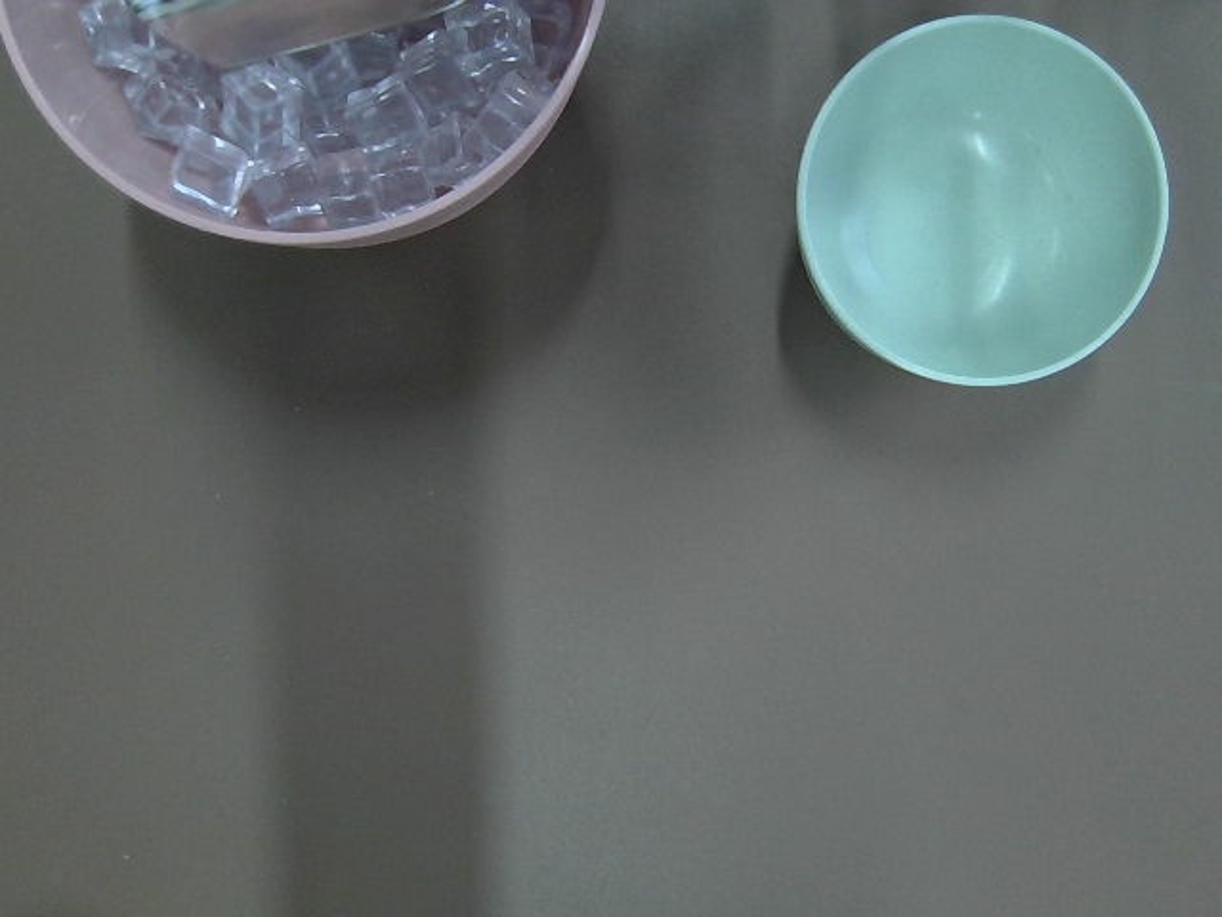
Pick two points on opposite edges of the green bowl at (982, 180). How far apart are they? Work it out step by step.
True size ≈ 13.3 cm
Edges: (799, 200), (1167, 200)
Size in pixels = 1167 - 799 = 368 px
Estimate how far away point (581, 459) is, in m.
0.371
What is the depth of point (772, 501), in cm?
37.2
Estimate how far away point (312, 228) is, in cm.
32.4
